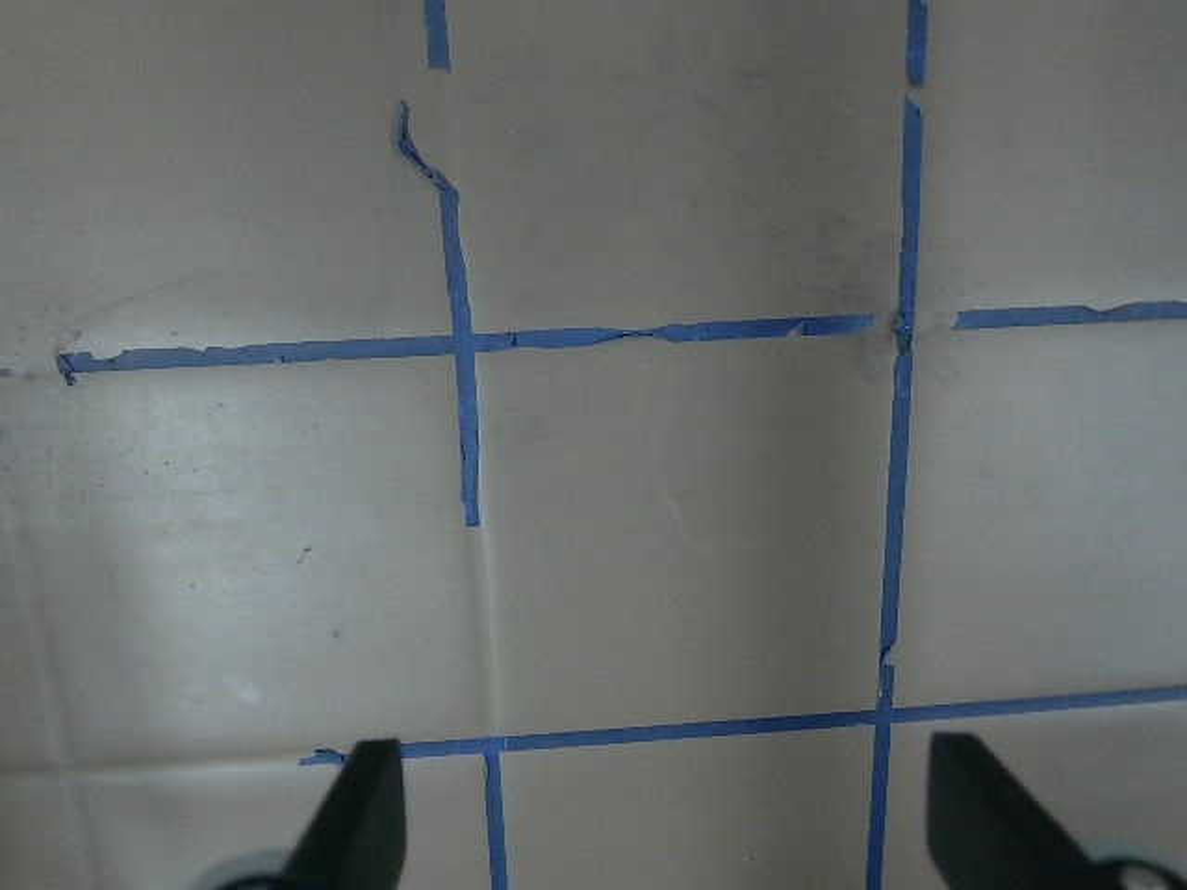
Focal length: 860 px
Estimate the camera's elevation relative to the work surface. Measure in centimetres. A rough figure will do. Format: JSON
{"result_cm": 45}

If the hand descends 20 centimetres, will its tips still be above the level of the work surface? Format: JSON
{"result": true}

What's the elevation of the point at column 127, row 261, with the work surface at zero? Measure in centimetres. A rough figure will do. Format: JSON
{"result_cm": 0}

